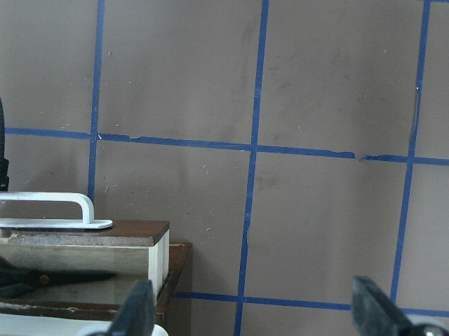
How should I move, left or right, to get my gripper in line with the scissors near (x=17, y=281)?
left
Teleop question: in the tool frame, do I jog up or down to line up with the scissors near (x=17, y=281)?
down
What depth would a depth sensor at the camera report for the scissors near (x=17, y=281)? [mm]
382 mm
